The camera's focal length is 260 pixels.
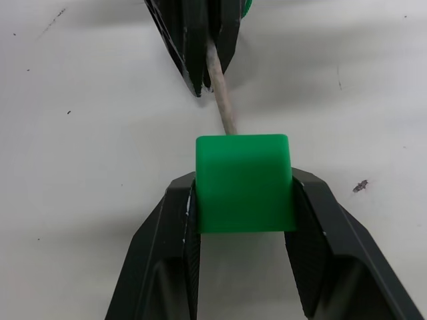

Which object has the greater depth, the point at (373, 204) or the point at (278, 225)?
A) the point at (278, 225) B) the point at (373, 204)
B
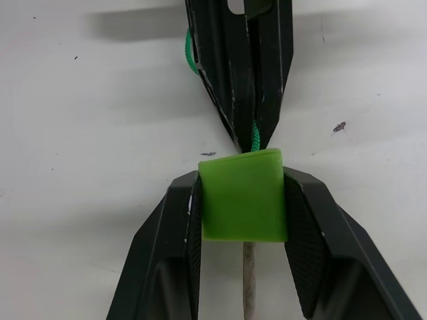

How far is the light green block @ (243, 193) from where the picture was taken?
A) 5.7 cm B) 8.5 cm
B
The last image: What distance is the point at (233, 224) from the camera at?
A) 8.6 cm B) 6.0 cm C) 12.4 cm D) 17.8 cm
A
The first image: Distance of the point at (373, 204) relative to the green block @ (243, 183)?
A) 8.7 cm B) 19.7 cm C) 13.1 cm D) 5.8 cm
D
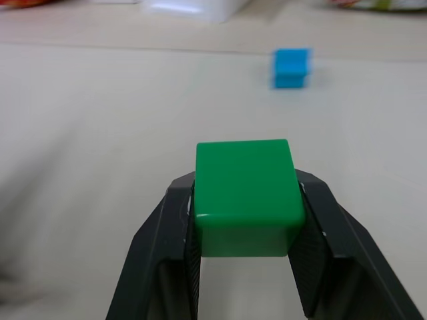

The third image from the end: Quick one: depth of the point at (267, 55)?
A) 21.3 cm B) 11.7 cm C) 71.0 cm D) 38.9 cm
B
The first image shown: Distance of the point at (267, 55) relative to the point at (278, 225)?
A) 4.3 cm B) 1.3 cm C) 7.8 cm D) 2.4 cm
C
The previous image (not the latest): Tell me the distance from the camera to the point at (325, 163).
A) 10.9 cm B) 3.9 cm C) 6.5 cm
A
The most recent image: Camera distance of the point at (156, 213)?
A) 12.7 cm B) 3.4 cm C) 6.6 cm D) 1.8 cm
C
